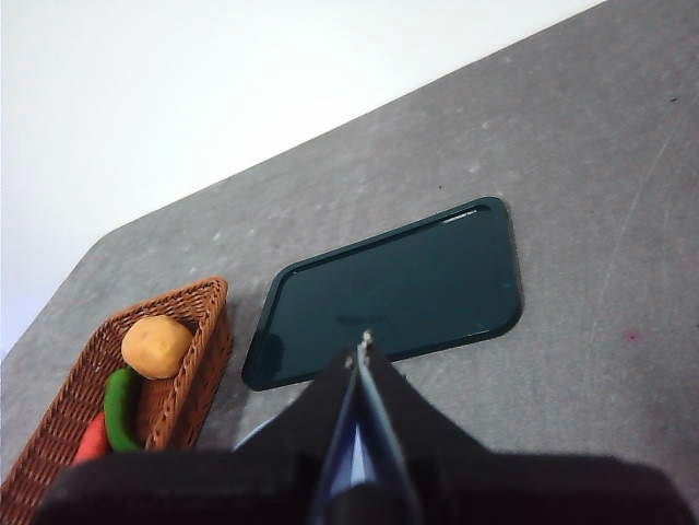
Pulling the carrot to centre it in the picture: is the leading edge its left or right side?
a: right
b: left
a: right
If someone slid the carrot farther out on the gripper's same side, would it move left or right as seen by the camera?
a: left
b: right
a: left
